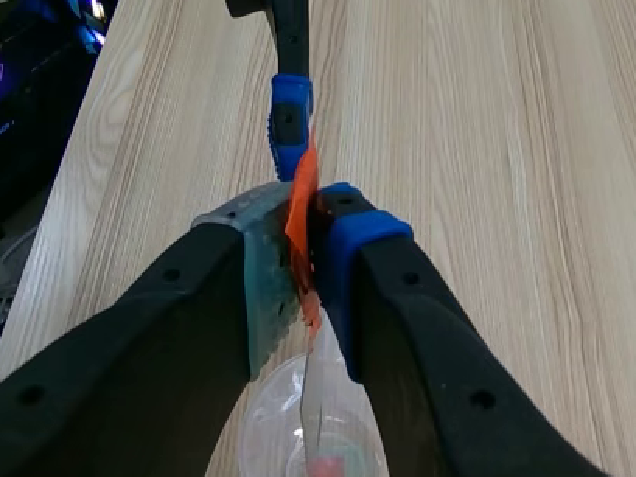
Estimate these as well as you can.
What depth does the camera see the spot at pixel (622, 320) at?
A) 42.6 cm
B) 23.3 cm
A)
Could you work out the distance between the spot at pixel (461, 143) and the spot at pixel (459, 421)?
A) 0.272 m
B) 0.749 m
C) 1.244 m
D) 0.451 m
D)
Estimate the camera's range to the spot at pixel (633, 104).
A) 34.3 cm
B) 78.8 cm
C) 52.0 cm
C)
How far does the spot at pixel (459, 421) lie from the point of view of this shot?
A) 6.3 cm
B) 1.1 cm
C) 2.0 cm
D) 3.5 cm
A)
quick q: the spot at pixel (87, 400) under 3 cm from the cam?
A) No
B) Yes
A)
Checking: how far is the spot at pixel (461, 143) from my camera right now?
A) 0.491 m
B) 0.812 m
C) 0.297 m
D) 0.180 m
A)
